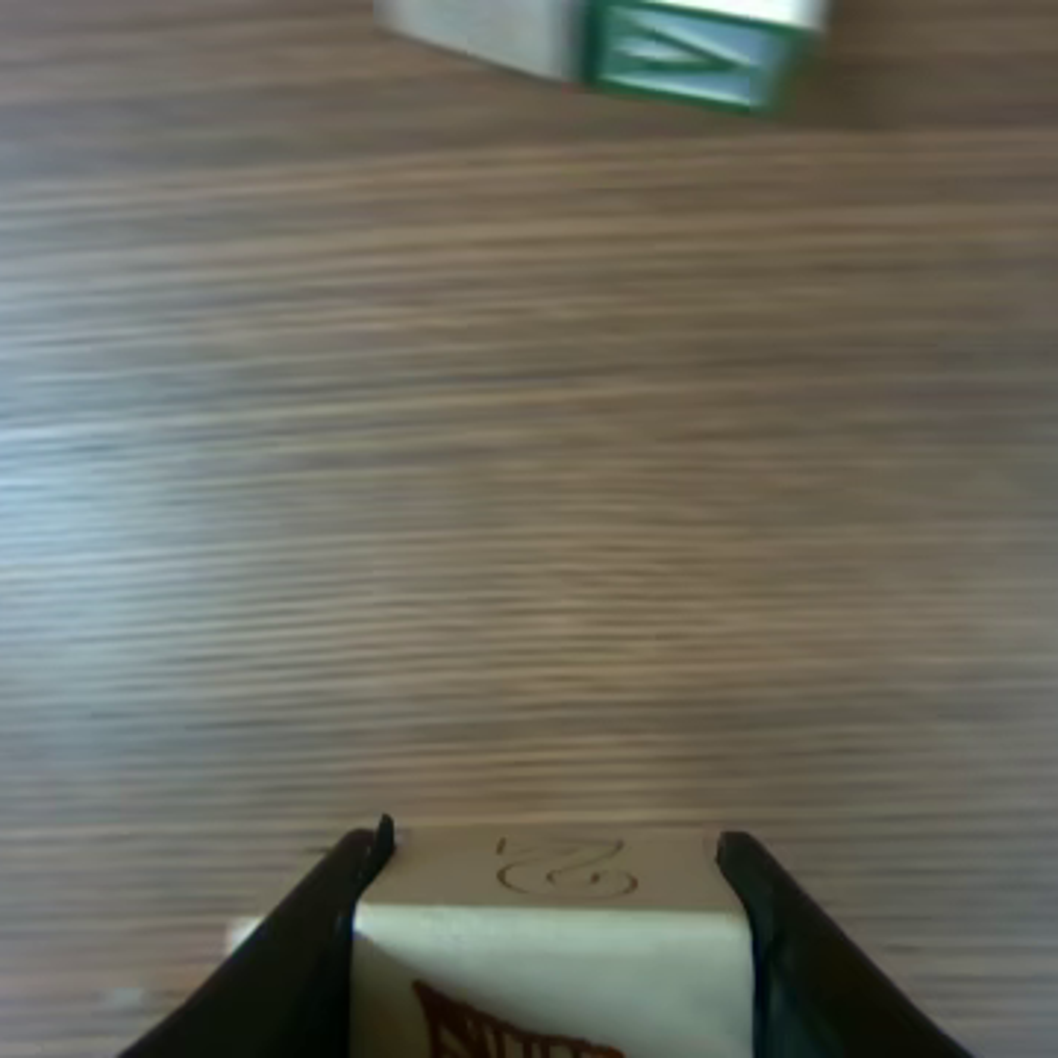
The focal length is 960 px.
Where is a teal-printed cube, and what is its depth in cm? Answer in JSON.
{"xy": [709, 54], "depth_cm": 14.7}
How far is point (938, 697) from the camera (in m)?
0.164
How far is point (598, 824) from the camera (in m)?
0.165
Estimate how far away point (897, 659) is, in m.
0.164
